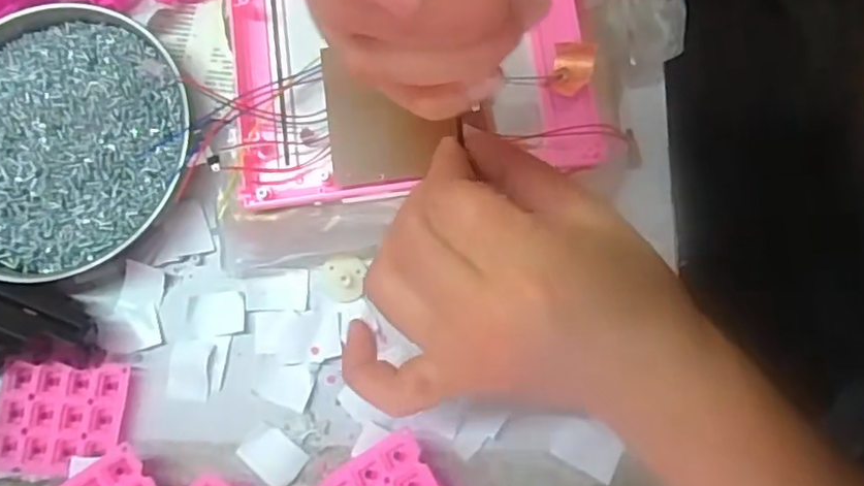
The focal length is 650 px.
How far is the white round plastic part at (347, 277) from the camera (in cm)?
31.8
